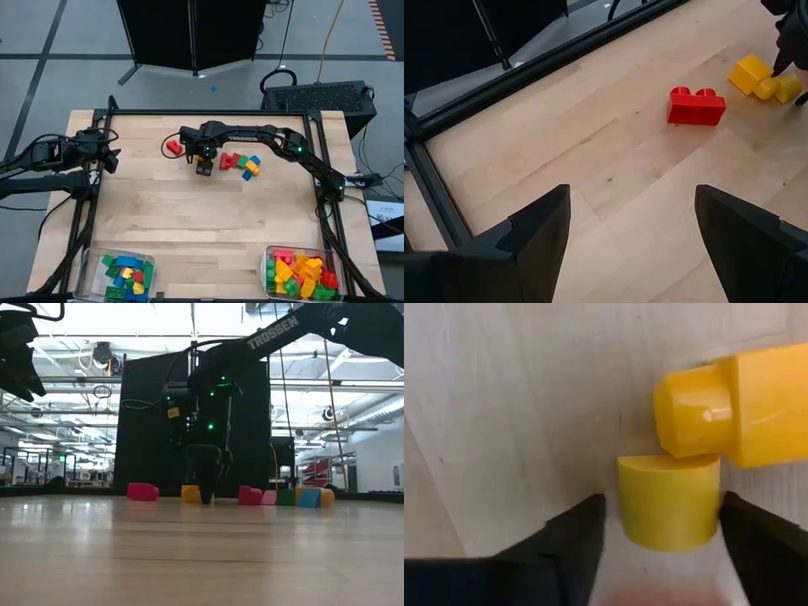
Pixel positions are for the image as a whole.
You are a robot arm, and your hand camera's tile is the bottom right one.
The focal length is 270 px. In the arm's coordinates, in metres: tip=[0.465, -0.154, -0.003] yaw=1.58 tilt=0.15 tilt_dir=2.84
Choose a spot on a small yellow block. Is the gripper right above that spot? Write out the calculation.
Small yellow block: pixel (666, 505)
Spot straight below the gripper: (667, 502)
Error right in the image ≈ -0.004 m
Error up in the image ≈ 0.009 m
Image right, in the arm's axes = (cos(yaw), sin(yaw)) = (cos(1.58), sin(1.58)) = (-0.009, 1.000)
Image up, in the arm's axes = (-sin(yaw), cos(yaw)) = (-1.000, -0.009)
Move = error right · image right + error up · image up = -0.004 · (-0.009, 1.000) + 0.009 · (-1.000, -0.009) = (-0.009, -0.004) m
Target = tip + move = (0.465, -0.154) + (-0.009, -0.004) = (0.456, -0.158) m
Length of the move = √((-0.009)² + (-0.004)²) = 0.010 m
Lined up (within 0.02 m)? 0.010 < 0.02, so yes
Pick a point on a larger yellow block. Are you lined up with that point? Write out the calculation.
Larger yellow block: pixel (799, 397)
Spot straight below the gripper: (667, 502)
Error right in the image ≈ 0.026 m
Error up in the image ≈ 0.042 m
Image right, in the arm's axes = (cos(yaw), sin(yaw)) = (cos(1.58), sin(1.58)) = (-0.009, 1.000)
Image up, in the arm's axes = (-sin(yaw), cos(yaw)) = (-1.000, -0.009)
Move = error right · image right + error up · image up = 0.026 · (-0.009, 1.000) + 0.042 · (-1.000, -0.009) = (-0.042, 0.026) m
Target = tip + move = (0.465, -0.154) + (-0.042, 0.026) = (0.423, -0.128) m
Length of the move = √((-0.042)² + 0.026²) = 0.049 m
Lined up (within 0.02 m)? 0.049 ≥ 0.02, so no
